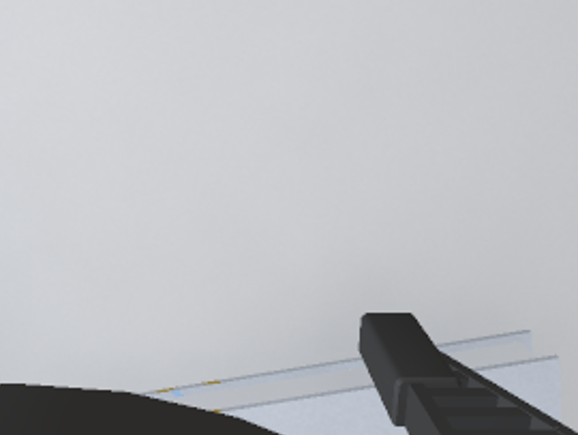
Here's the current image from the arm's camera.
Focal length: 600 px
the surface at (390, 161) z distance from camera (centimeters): 10.2
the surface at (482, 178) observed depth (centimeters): 10.5
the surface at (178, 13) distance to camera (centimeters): 9.0
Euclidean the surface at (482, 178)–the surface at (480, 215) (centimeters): 0.6
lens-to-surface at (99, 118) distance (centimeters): 9.3
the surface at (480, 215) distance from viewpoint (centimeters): 10.6
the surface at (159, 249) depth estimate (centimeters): 10.0
